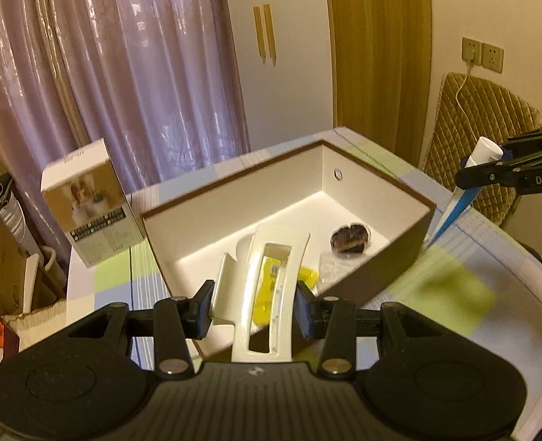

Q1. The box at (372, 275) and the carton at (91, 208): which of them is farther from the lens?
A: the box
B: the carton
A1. B: the carton

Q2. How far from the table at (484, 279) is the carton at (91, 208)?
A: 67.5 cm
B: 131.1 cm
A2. A: 67.5 cm

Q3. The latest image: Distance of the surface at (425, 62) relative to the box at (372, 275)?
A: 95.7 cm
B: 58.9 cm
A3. A: 95.7 cm

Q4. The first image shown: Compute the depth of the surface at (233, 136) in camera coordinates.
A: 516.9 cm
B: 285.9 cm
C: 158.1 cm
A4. C: 158.1 cm

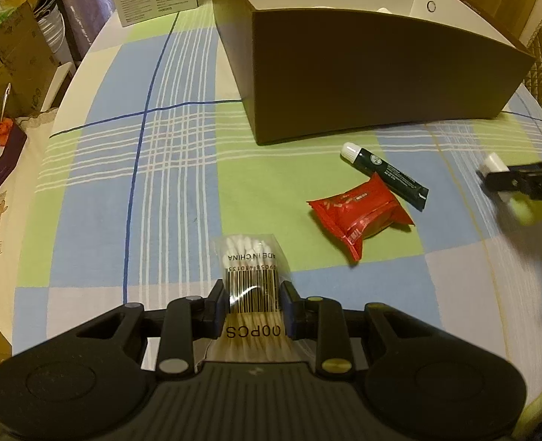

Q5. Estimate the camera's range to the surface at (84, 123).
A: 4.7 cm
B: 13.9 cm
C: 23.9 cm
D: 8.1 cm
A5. C: 23.9 cm

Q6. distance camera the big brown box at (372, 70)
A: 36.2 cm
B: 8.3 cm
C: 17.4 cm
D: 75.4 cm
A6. C: 17.4 cm

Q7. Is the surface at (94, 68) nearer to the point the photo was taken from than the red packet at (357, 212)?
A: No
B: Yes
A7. A: No

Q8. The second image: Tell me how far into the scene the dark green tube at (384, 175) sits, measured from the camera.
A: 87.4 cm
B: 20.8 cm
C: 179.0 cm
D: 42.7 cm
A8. B: 20.8 cm

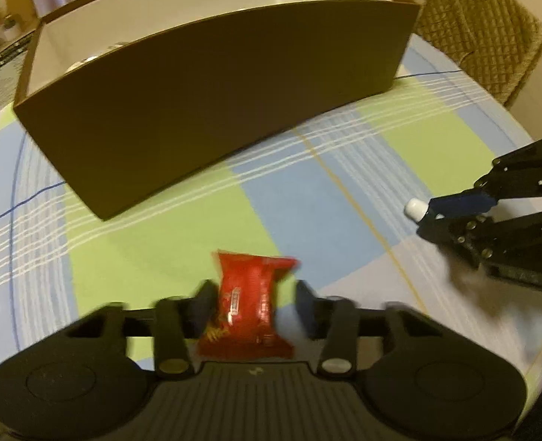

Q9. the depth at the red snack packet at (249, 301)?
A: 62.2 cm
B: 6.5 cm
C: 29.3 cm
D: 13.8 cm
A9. D: 13.8 cm

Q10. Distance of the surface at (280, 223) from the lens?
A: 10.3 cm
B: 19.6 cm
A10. B: 19.6 cm

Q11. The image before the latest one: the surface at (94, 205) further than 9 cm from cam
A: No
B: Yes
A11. B: Yes

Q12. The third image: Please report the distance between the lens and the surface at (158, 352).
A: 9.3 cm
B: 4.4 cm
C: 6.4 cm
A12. C: 6.4 cm

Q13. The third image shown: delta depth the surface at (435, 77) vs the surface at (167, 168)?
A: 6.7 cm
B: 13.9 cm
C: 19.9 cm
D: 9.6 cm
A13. B: 13.9 cm

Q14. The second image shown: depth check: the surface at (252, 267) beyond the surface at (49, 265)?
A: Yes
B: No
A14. B: No

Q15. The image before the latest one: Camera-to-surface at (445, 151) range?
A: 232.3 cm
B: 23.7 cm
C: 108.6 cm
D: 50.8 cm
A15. B: 23.7 cm

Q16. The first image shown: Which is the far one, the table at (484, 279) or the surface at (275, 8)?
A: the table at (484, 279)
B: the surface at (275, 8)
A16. B: the surface at (275, 8)

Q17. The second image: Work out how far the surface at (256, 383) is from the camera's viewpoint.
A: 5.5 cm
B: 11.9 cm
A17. A: 5.5 cm

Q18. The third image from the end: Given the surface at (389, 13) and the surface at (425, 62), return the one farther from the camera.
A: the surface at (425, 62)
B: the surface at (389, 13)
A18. A: the surface at (425, 62)

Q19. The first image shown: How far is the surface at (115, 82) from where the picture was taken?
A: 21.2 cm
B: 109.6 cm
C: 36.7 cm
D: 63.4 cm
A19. B: 109.6 cm

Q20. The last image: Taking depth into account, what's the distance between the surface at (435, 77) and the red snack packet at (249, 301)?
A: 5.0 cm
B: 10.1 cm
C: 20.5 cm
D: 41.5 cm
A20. D: 41.5 cm

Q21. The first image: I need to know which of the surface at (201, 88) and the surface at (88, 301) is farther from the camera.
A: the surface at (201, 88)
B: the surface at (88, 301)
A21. A: the surface at (201, 88)

